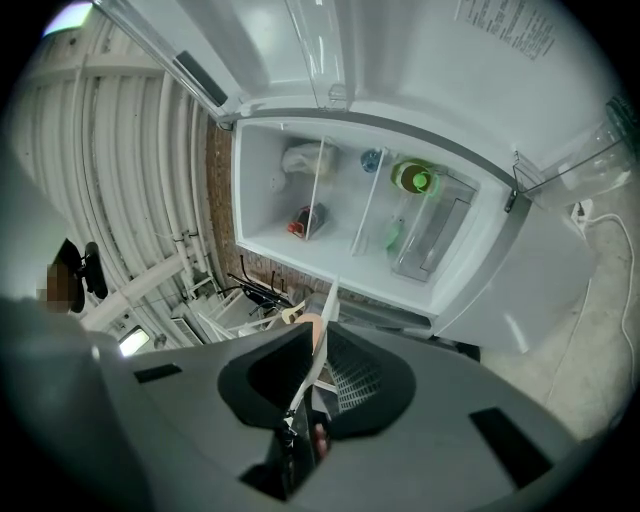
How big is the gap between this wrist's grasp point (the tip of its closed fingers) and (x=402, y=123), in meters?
0.32

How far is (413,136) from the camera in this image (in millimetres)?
212

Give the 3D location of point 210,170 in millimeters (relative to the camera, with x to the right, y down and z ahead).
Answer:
(-1043, -770, 1117)

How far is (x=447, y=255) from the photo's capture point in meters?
0.42

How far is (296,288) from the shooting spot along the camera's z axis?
0.83 meters

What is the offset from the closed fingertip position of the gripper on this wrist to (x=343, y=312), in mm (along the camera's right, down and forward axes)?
(108, 233, 588)

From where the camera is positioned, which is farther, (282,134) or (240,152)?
(282,134)

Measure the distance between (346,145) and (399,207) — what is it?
38.5cm

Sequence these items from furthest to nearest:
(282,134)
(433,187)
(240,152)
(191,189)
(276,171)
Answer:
(191,189), (276,171), (282,134), (240,152), (433,187)

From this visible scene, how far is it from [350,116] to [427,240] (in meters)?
0.42

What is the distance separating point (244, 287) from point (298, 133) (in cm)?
91.1

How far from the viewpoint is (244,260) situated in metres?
1.52

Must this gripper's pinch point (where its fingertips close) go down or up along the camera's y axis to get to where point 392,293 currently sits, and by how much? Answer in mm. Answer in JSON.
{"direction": "down", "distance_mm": 81}

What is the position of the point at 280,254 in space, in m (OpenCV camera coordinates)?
(-0.151, 0.005, 0.533)

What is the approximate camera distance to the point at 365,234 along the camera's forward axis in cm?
80.1

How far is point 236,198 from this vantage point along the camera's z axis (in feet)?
1.57

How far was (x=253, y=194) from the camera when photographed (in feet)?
1.73

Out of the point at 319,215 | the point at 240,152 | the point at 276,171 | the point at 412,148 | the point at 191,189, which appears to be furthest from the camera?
the point at 191,189

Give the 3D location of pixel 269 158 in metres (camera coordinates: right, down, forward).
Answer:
(-0.207, -0.369, 0.517)

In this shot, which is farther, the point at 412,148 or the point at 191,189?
the point at 191,189

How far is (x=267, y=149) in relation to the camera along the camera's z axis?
0.48m

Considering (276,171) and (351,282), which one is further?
(276,171)

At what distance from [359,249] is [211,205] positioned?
153.7cm

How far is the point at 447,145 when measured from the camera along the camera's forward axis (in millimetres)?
193

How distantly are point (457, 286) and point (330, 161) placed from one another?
648mm

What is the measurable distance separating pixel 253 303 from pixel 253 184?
1.51 metres

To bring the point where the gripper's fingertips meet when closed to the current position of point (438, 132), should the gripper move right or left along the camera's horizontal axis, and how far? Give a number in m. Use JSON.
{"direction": "right", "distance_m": 0.198}
